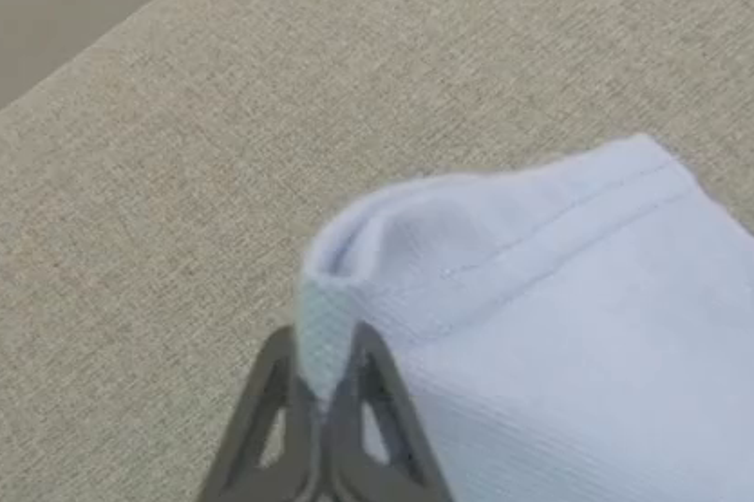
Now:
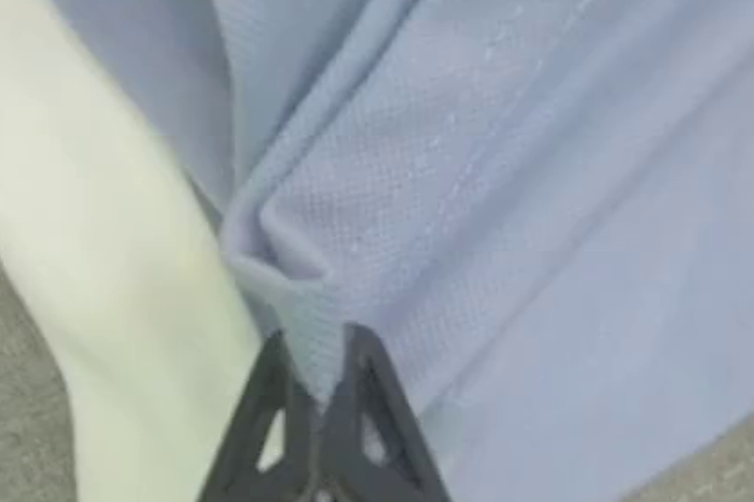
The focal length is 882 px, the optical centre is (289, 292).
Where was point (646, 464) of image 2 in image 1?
out of view
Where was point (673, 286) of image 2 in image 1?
out of view
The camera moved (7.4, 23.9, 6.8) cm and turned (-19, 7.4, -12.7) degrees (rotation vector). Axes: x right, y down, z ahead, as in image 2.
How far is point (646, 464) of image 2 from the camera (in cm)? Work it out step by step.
Same point in image 1: out of view, so can't triangulate
Estimated depth: about 15.1 cm
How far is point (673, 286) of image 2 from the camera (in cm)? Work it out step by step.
Same point in image 1: out of view, so can't triangulate
Estimated depth: about 14.5 cm
